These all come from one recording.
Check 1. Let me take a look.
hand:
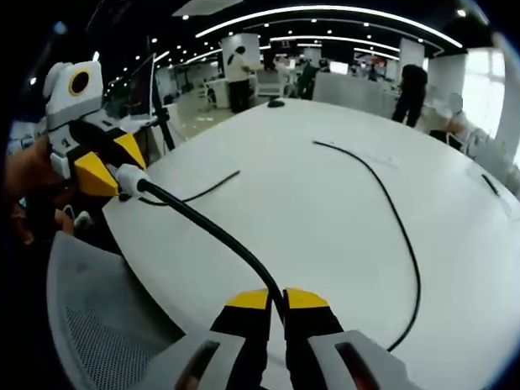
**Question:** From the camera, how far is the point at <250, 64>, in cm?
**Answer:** approx. 271.3 cm

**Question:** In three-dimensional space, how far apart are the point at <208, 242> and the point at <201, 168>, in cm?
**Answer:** approx. 25.2 cm

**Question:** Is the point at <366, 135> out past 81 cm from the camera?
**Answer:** no

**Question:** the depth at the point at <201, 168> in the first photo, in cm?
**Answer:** approx. 47.2 cm

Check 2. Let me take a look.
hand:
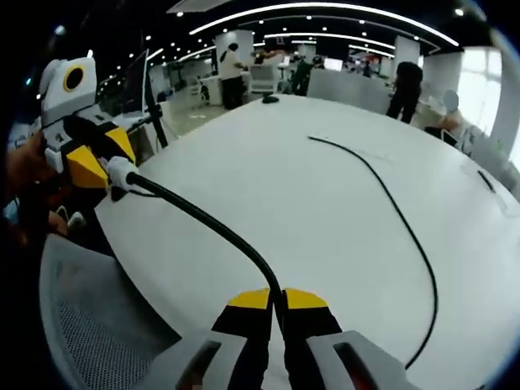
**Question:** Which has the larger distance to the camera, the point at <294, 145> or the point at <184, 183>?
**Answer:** the point at <294, 145>

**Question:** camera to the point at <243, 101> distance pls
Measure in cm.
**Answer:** approx. 328.5 cm

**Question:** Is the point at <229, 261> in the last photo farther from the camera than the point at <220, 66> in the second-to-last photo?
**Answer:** no

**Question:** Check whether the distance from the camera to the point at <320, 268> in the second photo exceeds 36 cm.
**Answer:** no

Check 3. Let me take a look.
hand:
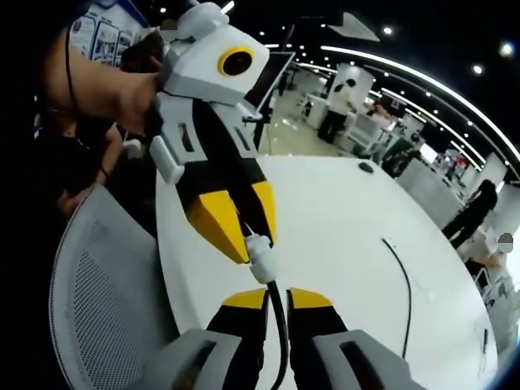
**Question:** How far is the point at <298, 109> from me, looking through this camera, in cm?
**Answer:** approx. 425.1 cm

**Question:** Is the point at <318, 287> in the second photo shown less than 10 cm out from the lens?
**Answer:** no

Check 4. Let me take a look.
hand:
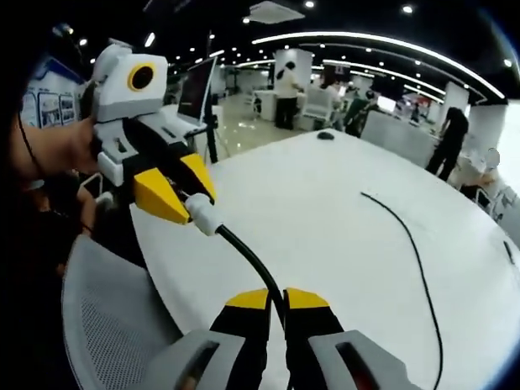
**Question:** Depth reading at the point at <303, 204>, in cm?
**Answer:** approx. 44.3 cm

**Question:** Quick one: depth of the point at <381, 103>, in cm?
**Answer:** approx. 242.0 cm

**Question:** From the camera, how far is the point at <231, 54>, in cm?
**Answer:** approx. 454.4 cm

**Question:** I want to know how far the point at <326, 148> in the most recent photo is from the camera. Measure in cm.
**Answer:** approx. 77.7 cm

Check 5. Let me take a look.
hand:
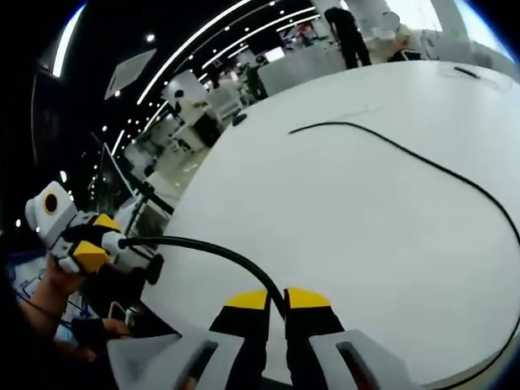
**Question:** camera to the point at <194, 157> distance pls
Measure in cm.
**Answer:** approx. 393.7 cm

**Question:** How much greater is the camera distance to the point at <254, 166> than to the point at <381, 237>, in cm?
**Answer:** approx. 30.8 cm

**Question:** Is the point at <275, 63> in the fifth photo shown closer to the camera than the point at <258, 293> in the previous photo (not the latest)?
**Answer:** no

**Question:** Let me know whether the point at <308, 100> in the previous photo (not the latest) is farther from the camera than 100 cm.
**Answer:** yes

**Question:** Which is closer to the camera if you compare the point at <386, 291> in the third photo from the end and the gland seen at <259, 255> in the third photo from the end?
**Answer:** the gland seen at <259, 255> in the third photo from the end

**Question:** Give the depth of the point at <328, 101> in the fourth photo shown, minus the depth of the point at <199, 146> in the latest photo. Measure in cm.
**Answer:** -141.9 cm

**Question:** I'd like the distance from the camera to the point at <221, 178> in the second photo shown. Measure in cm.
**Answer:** approx. 39.7 cm

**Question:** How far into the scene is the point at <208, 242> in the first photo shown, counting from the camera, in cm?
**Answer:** approx. 28.8 cm

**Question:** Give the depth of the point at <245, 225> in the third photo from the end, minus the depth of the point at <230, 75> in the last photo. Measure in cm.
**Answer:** -280.9 cm

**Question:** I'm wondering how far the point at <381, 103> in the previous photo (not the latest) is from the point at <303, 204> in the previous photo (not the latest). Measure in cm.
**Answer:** approx. 339.6 cm

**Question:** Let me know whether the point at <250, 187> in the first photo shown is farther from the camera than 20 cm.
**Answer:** yes

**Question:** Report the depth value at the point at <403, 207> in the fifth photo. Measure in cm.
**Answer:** approx. 19.1 cm

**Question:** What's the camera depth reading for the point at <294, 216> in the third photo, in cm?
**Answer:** approx. 43.3 cm

